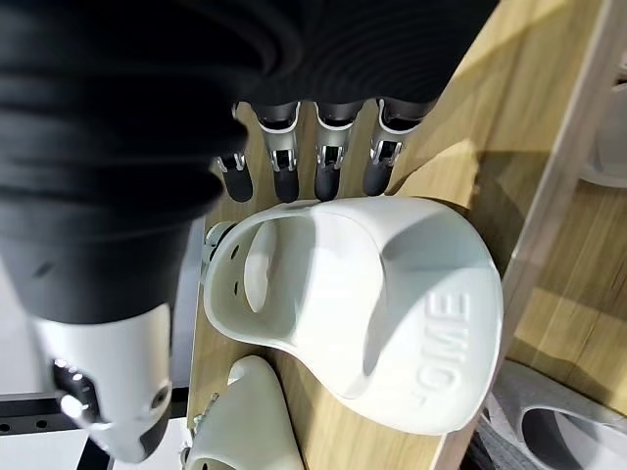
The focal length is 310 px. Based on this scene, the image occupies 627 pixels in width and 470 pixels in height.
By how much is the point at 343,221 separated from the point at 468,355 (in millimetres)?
61

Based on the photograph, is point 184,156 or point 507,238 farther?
point 507,238

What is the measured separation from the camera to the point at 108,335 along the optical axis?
0.202 feet

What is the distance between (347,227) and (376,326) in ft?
0.123

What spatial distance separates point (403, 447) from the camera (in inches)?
5.96

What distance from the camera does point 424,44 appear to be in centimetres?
6.3

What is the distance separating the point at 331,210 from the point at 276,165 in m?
0.041

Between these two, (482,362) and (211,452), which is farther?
(211,452)

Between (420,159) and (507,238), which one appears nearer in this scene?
(507,238)

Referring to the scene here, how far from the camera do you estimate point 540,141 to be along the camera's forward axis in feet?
0.334

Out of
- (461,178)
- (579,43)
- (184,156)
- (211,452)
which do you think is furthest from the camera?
(211,452)

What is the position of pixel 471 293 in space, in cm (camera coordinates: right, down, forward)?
(5.4, 1.4, 9.7)

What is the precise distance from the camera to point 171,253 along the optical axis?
0.203 ft

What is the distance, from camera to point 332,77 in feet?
0.224

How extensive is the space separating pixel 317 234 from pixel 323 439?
166 mm

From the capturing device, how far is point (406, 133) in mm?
112

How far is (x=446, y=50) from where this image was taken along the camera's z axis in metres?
0.066

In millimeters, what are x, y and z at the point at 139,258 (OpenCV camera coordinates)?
(-29, 2, 57)

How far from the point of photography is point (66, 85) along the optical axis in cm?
4.1

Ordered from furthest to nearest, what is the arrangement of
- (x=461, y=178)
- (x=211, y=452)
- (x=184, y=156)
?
(x=211, y=452)
(x=461, y=178)
(x=184, y=156)

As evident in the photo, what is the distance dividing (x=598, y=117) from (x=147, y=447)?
0.166 meters

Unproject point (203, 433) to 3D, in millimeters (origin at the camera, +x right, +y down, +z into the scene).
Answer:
(-76, 146, 248)

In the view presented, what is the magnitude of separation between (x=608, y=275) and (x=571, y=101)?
370mm
